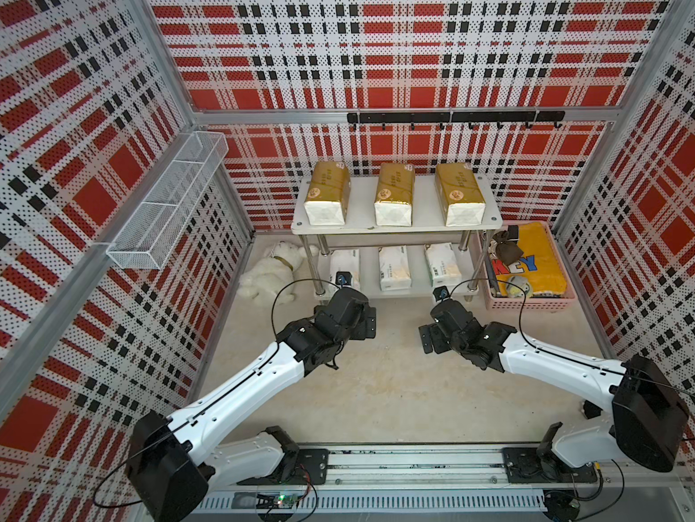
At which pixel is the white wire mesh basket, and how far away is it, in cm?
(163, 214), 74.7 cm
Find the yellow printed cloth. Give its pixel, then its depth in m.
(539, 263), 1.034 m
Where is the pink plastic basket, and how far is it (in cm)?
(523, 269), 102.3 cm
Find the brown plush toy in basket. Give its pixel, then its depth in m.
(508, 251), 1.044 m
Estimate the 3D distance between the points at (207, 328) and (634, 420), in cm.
107.9
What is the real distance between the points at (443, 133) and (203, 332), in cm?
94.7
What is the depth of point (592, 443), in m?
0.539
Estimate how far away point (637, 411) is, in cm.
41.4
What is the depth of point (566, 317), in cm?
100.6
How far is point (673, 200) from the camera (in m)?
0.776
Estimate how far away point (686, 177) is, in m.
0.742
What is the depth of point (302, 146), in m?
1.016
